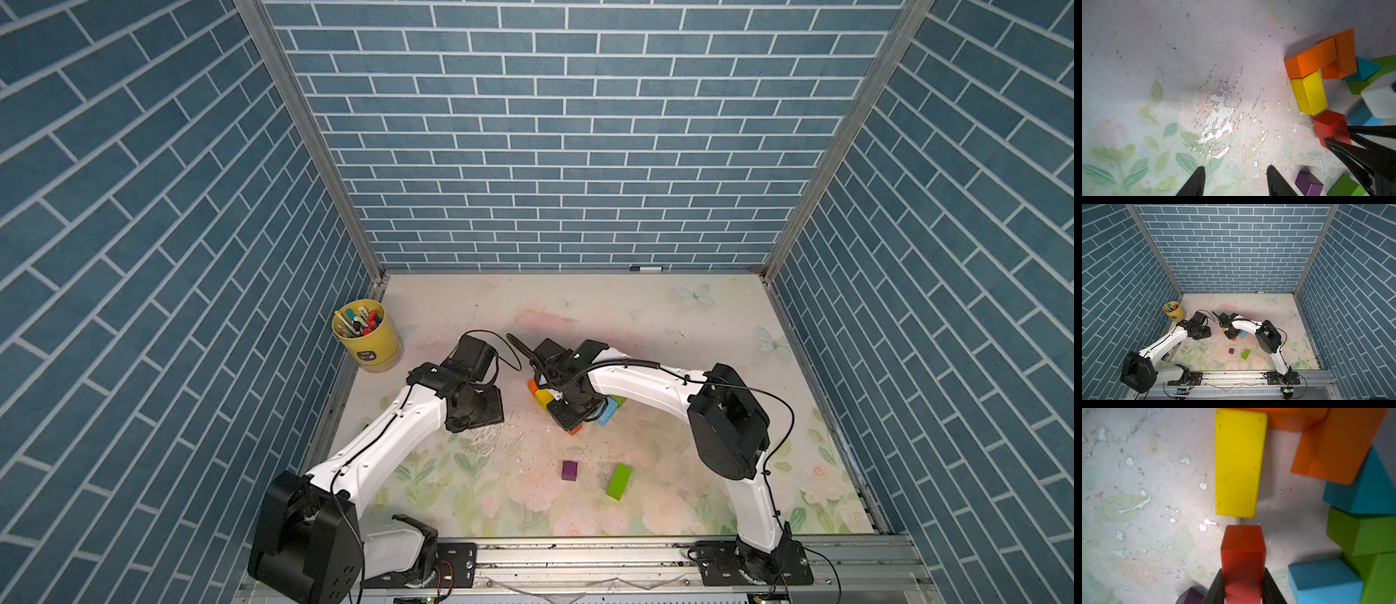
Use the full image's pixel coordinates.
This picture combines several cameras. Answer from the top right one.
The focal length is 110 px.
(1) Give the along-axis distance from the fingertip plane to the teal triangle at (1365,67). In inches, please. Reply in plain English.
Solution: In the pointing direction, the distance still to close between the jaws and the teal triangle at (1365,67) is 4.3 in.
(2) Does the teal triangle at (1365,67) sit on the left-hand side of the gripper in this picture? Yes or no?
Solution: no
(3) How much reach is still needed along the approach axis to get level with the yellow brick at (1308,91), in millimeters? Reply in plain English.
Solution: In the gripper's forward direction, the gap from the tips to the yellow brick at (1308,91) measures 87 mm.
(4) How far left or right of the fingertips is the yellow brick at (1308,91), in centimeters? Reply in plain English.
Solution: Laterally, the yellow brick at (1308,91) lies away from the gripper tips by 10.5 cm to the right.
